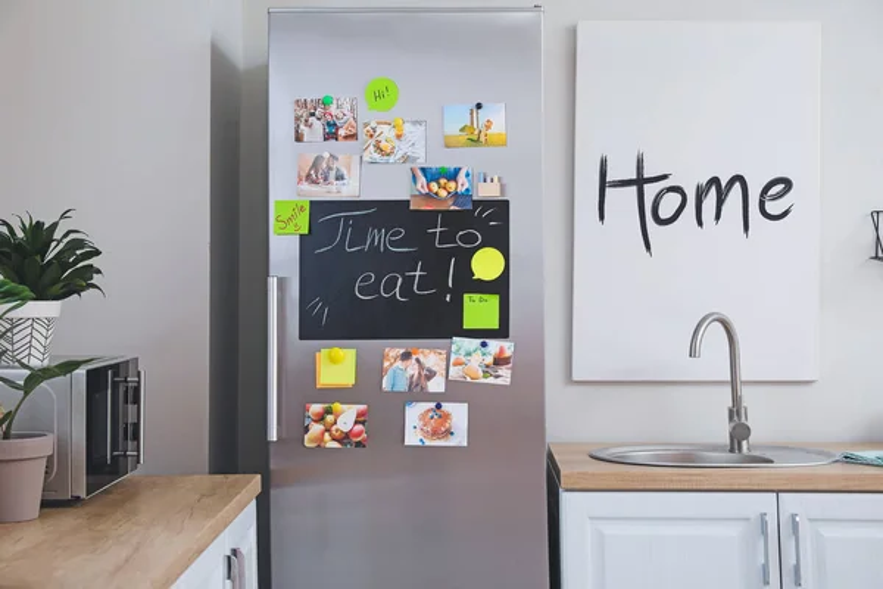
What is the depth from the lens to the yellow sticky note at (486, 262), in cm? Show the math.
Edge pixels: (470, 263), (506, 263)
Real span across the line of sight ≈ 8.6 cm
Span in the image = 506 - 470 = 36 px
Focal length ≈ 890 px
Distance = focal length * real span / span in the image = 890 * 8.6 / 36 = 212.6 cm
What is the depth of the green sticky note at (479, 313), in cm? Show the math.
Edge pixels: (462, 311), (499, 311)
Real span across the line of sight ≈ 8.9 cm
Span in the image = 499 - 462 = 37 px
Distance = focal length * real span / span in the image = 890 * 8.9 / 37 = 214.1 cm
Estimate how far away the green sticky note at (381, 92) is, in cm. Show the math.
Edge pixels: (381, 76), (381, 112)
Real span across the line of sight ≈ 8.7 cm
Span in the image = 112 - 76 = 36 px
Distance = focal length * real span / span in the image = 890 * 8.7 / 36 = 215.1 cm
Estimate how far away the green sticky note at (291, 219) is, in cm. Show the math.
Edge pixels: (272, 218), (309, 218)
Real span across the line of sight ≈ 9.0 cm
Span in the image = 309 - 272 = 37 px
Distance = focal length * real span / span in the image = 890 * 9.0 / 37 = 216.5 cm
